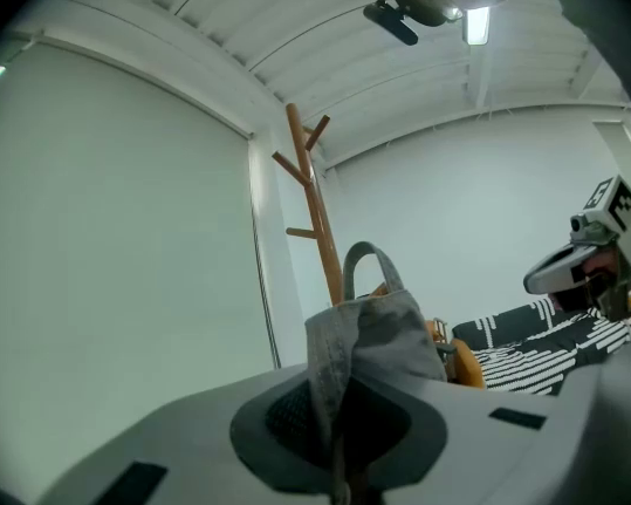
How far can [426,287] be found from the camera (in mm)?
1617

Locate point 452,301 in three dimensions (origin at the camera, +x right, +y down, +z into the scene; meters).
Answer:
(1.395, 0.482, 1.455)

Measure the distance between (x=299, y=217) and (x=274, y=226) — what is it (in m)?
0.229

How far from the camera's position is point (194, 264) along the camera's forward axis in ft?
2.628

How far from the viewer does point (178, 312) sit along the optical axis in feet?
2.145

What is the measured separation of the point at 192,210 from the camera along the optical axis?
34.28 inches

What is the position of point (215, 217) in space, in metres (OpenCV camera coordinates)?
(-0.596, -0.217, 0.998)

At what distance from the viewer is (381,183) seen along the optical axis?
2.060 meters

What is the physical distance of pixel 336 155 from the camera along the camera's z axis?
223.9 cm

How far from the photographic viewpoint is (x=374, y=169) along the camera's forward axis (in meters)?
2.136

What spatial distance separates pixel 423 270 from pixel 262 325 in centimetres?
162.8

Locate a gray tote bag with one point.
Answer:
(370,334)

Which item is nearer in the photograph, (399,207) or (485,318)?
(485,318)

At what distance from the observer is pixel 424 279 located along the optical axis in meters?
1.644

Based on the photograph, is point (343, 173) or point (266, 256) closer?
point (266, 256)

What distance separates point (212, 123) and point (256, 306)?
55.72 inches

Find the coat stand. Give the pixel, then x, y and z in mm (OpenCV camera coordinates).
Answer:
[317, 223], at (4, -59, 357)

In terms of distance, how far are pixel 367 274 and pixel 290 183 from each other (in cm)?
125.7

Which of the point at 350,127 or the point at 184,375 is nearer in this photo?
the point at 184,375
